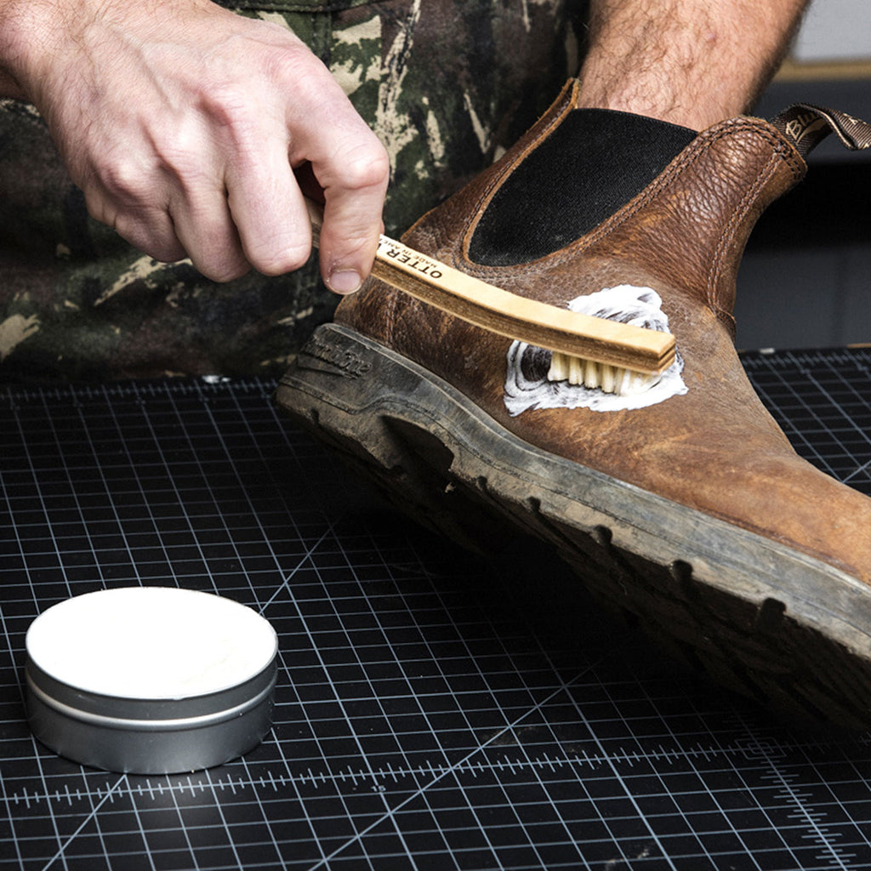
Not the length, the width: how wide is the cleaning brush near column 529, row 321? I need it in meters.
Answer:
About 0.015 meters, judging by the image.
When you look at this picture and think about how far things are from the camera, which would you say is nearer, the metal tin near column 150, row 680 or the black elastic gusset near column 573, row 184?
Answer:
Looks like the metal tin.
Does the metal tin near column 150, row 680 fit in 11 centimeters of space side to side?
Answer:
yes
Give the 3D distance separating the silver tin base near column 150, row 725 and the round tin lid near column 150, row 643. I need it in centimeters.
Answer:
Looks like 3.1 centimeters.
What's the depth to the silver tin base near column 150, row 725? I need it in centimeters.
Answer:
64.6 centimeters.
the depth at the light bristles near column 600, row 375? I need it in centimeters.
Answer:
The depth is 74.5 centimeters.
